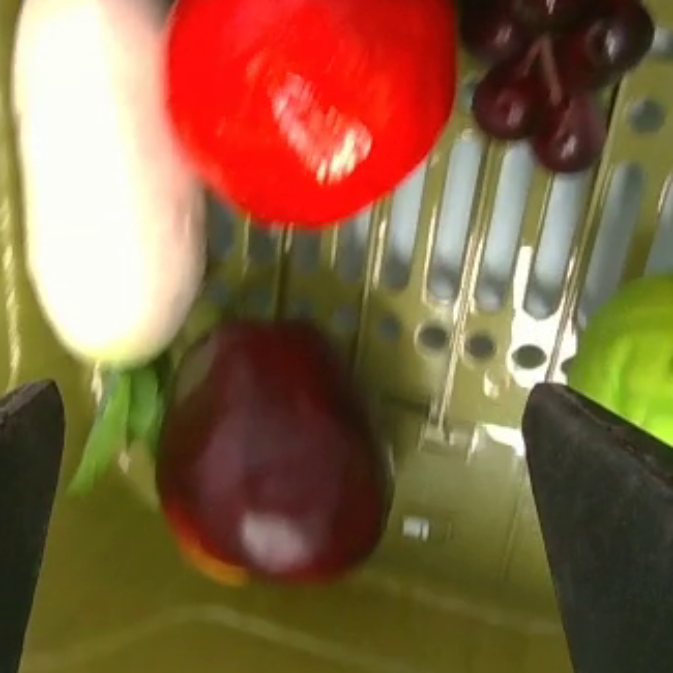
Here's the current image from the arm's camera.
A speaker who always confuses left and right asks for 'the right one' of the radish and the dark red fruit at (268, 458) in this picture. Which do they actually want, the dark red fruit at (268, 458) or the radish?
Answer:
The radish.
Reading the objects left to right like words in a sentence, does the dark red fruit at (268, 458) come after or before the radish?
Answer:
After.
